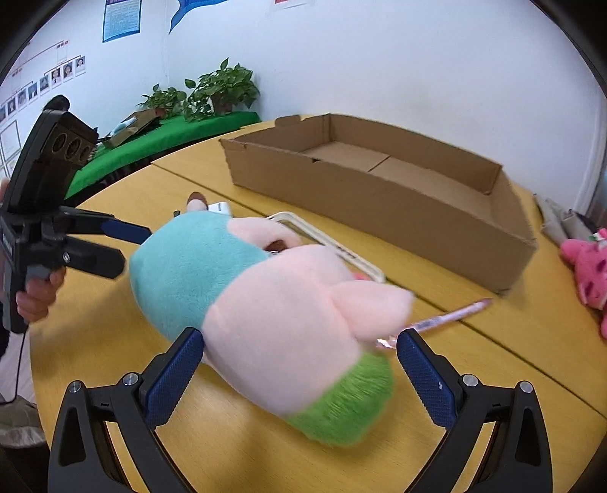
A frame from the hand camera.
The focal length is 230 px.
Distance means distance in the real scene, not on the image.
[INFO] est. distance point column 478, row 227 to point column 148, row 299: 11.2 in.
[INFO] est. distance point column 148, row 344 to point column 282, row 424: 5.5 in.
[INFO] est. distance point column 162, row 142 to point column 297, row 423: 47.9 in.
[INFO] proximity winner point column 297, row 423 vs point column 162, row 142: Point column 297, row 423.
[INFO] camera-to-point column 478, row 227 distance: 7.0 in.
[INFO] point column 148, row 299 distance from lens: 4.9 in.
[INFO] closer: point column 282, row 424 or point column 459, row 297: Point column 282, row 424.
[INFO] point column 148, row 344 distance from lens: 6.8 in.
